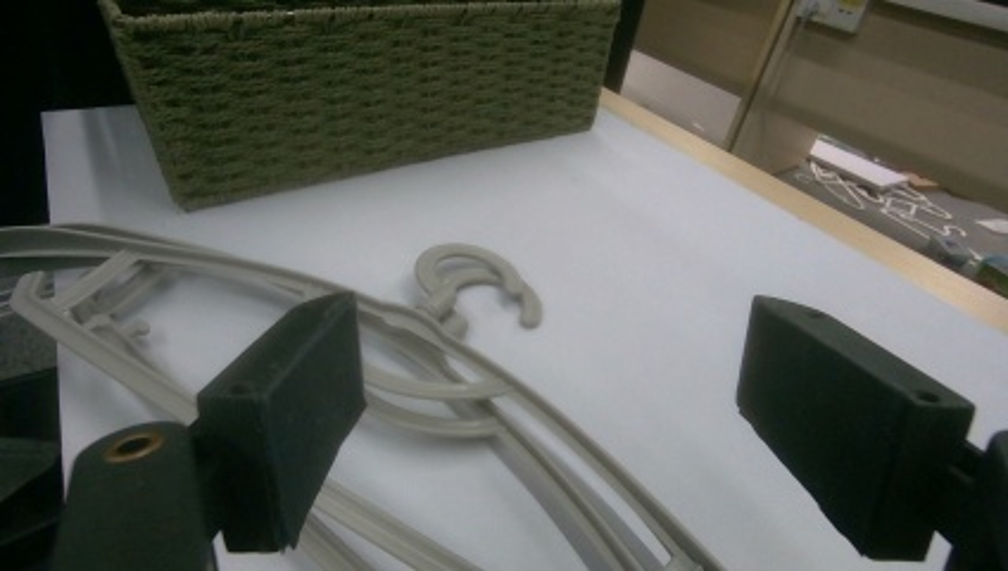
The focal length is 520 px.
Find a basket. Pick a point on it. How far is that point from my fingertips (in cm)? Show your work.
Where the fingertips would meet: at (543, 315), depth ~ 11.2 cm
Basket: at (295, 93), depth ~ 34.2 cm
Ahead = object depth - fingertip depth = 34.2 - 11.2 = 23.0 cm
Right of the fingertips ~ -14.6 cm
Down from the fingertips ~ -13.4 cm
Total distance = sqrt(ahead**2 + right**2 + down**2) = sqrt(23.0**2 + (-14.6)**2 + (-13.4)**2) = 30.4 cm
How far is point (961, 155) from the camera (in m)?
1.321
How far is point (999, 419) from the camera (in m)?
0.282
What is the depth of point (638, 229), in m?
0.391
